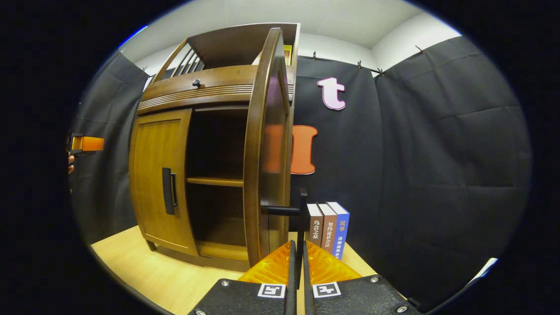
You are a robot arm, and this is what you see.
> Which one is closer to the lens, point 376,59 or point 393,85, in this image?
point 393,85
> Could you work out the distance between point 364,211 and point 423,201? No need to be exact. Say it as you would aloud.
seventeen inches
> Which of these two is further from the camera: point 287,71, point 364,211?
point 364,211
